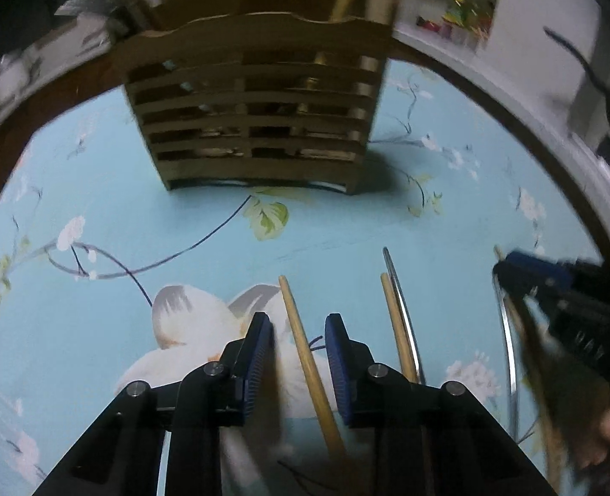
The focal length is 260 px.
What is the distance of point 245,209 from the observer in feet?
0.535

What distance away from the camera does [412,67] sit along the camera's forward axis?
39.3cm

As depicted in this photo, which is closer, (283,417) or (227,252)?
(283,417)

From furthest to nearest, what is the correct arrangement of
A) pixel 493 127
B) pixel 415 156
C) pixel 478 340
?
pixel 493 127 → pixel 415 156 → pixel 478 340

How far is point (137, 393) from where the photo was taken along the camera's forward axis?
5.8 centimetres

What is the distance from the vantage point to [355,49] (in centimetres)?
9.6

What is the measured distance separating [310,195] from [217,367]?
12.7 centimetres

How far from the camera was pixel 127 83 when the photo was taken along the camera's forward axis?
3.90 inches

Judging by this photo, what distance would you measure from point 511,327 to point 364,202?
13.5cm

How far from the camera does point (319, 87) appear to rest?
0.115 m

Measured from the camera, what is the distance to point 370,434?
9.7 cm

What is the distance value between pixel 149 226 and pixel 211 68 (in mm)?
106

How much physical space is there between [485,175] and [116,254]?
322 millimetres

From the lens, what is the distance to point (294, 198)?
170 mm

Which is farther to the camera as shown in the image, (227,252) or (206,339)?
(227,252)

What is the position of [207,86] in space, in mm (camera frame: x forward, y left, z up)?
(111, 50, 85)

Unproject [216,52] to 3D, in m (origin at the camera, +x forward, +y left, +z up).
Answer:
(0.095, 0.041, 0.094)

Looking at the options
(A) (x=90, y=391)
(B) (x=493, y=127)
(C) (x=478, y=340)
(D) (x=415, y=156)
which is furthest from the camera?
(B) (x=493, y=127)

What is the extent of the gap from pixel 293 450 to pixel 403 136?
0.263m

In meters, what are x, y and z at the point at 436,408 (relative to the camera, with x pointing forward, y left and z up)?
(0.060, -0.040, -0.047)

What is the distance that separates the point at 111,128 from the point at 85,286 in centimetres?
21.9

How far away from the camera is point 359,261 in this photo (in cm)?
14.7

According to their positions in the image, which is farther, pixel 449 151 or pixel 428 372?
pixel 449 151
